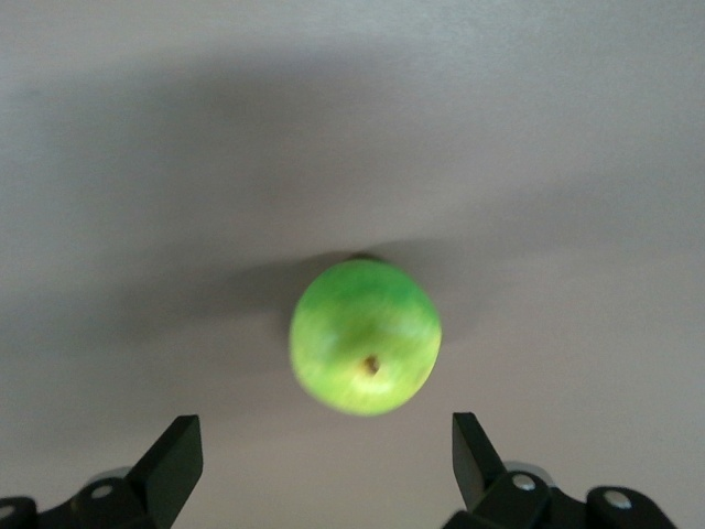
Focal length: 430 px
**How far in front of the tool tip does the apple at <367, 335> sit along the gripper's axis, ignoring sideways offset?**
Around 1.9in to go.

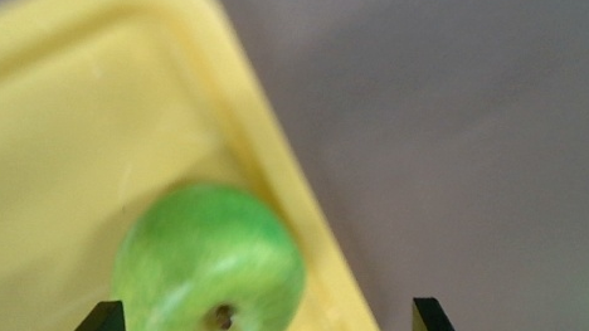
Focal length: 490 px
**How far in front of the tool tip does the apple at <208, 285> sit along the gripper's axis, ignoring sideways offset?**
Around 0.6in to go.

